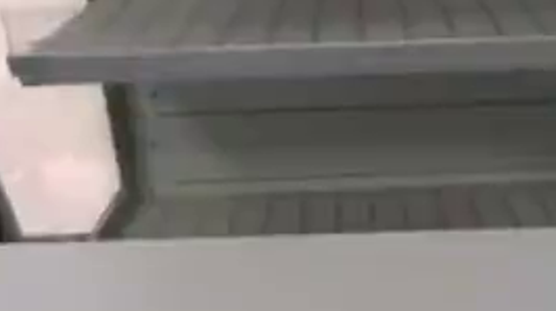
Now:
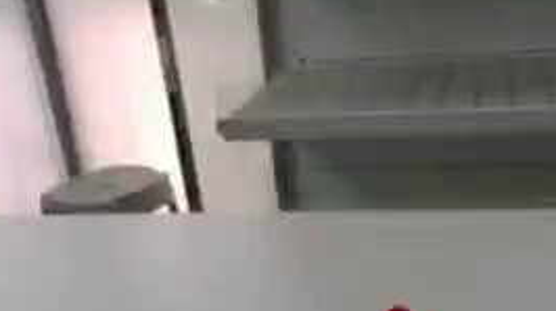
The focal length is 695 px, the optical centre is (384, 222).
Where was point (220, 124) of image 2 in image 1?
[14, 63]
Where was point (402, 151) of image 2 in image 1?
[268, 90]
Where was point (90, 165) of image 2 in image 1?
out of view
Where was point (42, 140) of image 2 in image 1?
out of view
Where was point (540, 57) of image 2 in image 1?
out of view
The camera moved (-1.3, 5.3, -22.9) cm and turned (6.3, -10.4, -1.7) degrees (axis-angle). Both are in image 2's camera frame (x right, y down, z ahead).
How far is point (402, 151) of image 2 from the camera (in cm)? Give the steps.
Same point in image 1: (268, 90)
Lens distortion: small
Corrected for the turn = (268, 90) rotated by (-6.3, 10.4, 1.7) degrees = (399, 168)
Disparity in y = 168 - 151 = 17 px
Pixels from centre = 168 - 222 = -54 px
Depth = (focal length * move down - pixels from centre * move ahead) / disparity = (695 * 5.3 - (-54) * (-22.9)) / 17 = (3683.5 - 1236.6) / 17 = 2446.9 / 17 = 143.9 cm
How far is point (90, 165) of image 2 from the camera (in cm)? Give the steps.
Same point in image 1: out of view, so can't triangulate
Depth ≈ 190.4 cm
